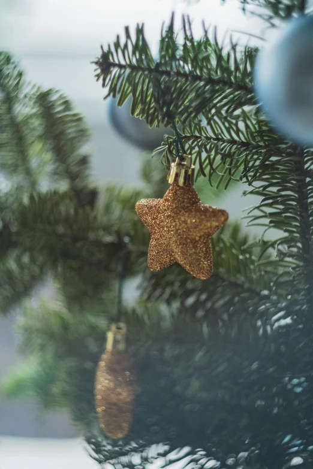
Prompt: More than 0.5 metres between the camera and the green fir branch @ [176, 75]? Answer yes or no.
Response: no

Prompt: Calculate the distance from the hanging string @ [170, 117] to the green fir branch @ [176, 75]. (in m)
Response: 0.023

Prompt: In this image, which is closer: the surface at [165, 102] or the surface at [279, 376]?
Response: surface at [165, 102]

Prompt: How much distance separates the camera from the hanging string @ [170, 117]? (in m)
Response: 0.289

Prompt: What's the depth of the surface at [311, 267] in this frame? (in m)
Response: 0.325

Prompt: How far into the scene is the surface at [147, 215], counting from the camera? (in m)
Response: 0.324

